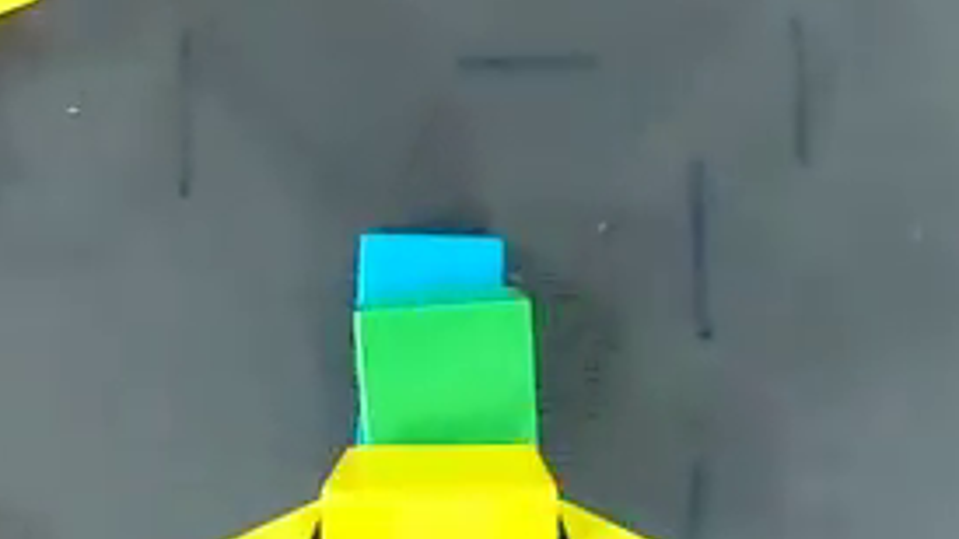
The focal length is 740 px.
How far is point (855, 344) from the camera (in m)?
0.185
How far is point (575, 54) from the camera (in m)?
0.181
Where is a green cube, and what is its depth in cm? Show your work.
Position in the image: (449, 372)
Edges: (359, 378), (534, 368)
Apparent size = sqrt((534 - 359)^2 + (378 - 368)^2) = 175 px
True size: about 2.9 cm
Distance = focal length * true size / apparent size = 740 * 2.9 / 175 = 12.3 cm
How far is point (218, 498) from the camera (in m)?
0.178
